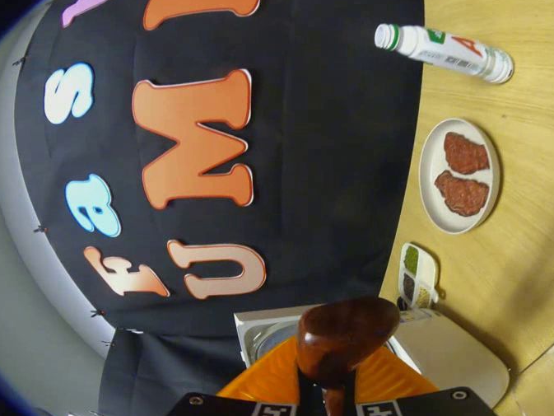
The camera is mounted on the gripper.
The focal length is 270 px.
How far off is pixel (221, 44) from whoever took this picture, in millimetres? It's 481 mm away.
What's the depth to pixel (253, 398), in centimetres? About 7.2 cm.
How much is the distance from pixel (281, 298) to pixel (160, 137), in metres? About 0.654 m.
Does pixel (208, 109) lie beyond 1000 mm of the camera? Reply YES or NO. NO
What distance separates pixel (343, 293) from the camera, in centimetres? It's roughly 81.6 cm from the lens.
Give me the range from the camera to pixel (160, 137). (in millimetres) Somewhere near 587 mm.
